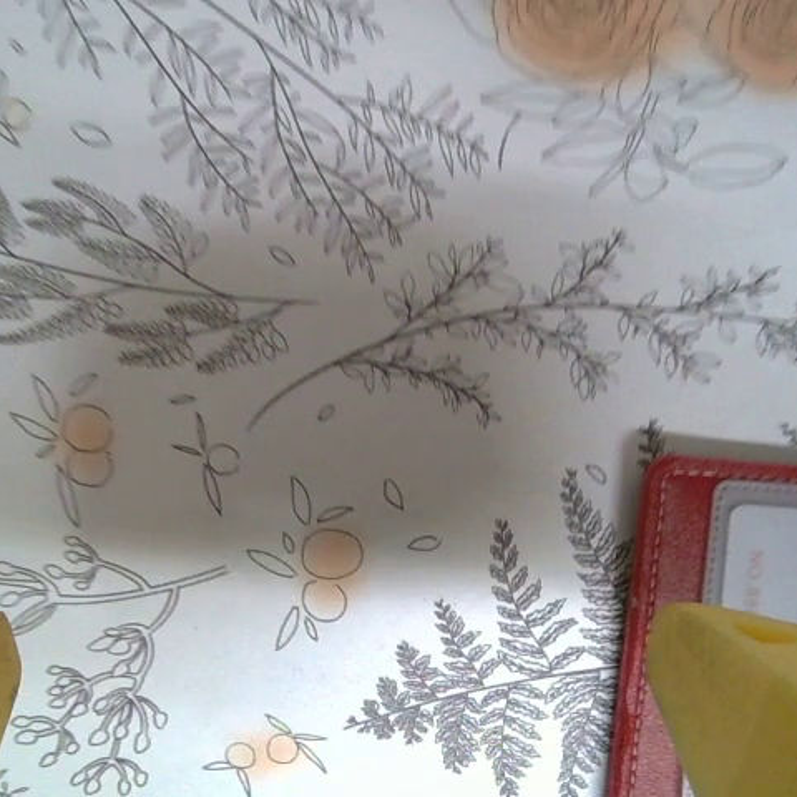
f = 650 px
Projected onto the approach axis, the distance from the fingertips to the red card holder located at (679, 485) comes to 0.040 m.
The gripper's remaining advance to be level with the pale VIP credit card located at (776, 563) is 0.033 m.
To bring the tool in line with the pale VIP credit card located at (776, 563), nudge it right.
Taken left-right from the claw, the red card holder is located 0.070 m to the right.
